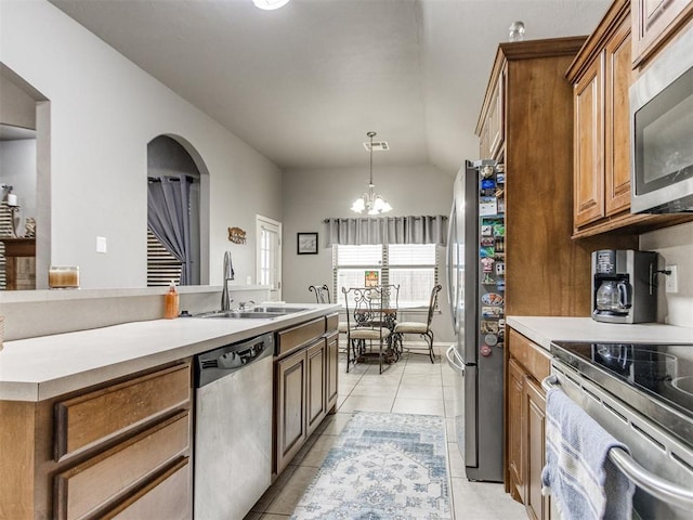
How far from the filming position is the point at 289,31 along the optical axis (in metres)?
3.06

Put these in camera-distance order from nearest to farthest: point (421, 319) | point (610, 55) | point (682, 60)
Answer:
point (682, 60)
point (610, 55)
point (421, 319)

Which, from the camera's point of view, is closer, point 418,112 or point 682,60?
point 682,60

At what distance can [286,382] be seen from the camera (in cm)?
221

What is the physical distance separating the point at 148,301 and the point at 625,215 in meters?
2.18

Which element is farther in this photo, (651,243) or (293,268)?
(293,268)

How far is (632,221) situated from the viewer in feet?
5.36

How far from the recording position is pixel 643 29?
131 centimetres

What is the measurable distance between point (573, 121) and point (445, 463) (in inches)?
80.2

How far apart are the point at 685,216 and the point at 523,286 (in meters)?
0.72

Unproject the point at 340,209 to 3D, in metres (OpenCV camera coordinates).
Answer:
(-0.10, -0.82, 6.88)

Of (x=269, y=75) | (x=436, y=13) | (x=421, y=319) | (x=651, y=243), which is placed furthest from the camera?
(x=421, y=319)

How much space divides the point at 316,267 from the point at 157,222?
2.63m

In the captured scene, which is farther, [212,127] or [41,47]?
[212,127]

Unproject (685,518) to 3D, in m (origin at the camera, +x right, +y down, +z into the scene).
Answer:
(0.56, 0.42, 0.69)

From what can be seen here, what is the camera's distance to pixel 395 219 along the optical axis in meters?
6.63

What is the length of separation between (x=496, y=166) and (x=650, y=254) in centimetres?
84

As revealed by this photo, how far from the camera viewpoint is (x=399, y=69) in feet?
11.9

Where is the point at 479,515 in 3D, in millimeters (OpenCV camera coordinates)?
(625, 1201, 1980)

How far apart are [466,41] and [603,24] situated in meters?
1.23

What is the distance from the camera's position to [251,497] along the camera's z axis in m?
1.82

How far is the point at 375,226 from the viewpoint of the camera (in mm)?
6711

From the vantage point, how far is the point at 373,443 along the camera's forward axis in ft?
9.20
